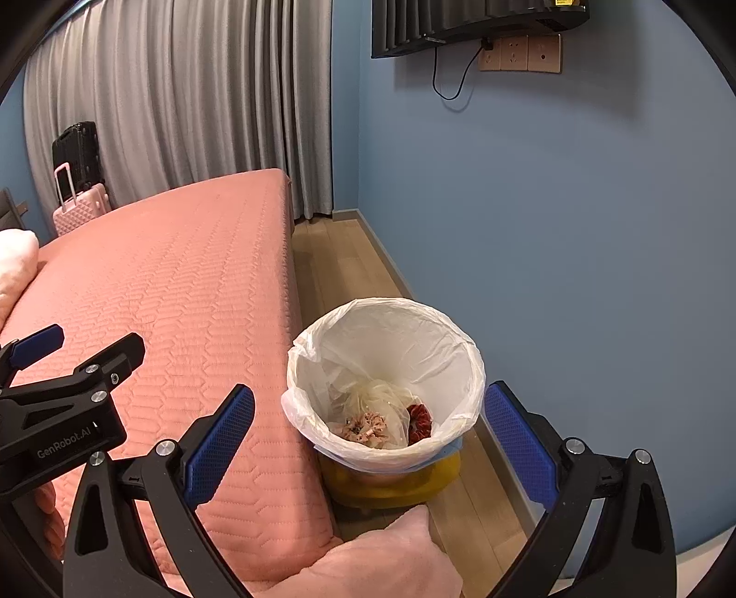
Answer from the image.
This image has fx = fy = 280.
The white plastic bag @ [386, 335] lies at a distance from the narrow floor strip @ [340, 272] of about ninety-nine centimetres.
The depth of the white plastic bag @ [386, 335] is forty-seven centimetres.
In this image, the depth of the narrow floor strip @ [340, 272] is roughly one hundred forty-one centimetres.
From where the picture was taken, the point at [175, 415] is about twenty-eight centimetres away.
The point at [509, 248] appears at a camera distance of fifty-seven centimetres.
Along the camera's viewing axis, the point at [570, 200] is thirty-eight centimetres out.
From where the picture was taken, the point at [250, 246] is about fifty-nine centimetres away.
